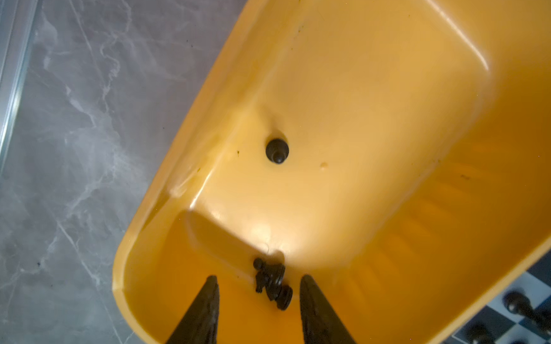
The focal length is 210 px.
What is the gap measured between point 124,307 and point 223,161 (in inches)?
3.64

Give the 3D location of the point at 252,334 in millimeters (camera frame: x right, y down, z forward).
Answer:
(-16, 106, 151)

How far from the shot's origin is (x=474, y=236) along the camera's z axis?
0.130 metres

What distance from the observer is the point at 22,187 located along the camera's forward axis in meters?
0.148

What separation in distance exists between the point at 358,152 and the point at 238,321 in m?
0.139

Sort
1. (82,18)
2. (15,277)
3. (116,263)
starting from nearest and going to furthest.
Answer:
(116,263)
(82,18)
(15,277)

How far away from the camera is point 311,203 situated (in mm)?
163

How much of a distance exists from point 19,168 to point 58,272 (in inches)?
3.46

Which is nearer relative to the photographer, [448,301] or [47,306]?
[448,301]

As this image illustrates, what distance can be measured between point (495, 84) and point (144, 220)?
21.9 centimetres

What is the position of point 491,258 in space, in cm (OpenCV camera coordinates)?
(11.1, 4.1, 11.9)

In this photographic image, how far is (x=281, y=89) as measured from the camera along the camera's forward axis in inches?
5.44

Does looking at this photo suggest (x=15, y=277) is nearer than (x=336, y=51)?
No

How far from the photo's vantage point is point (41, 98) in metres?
0.132

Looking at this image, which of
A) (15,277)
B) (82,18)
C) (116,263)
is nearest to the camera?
(116,263)

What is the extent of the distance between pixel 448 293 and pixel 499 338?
12.7 cm

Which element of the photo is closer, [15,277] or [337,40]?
[337,40]

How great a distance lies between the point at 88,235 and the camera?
0.163 meters

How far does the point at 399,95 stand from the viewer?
14.6 centimetres

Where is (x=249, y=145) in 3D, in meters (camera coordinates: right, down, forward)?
(-0.018, -0.017, 0.147)

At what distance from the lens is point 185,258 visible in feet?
0.494

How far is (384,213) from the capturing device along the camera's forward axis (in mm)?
170

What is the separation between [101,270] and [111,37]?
0.561ft
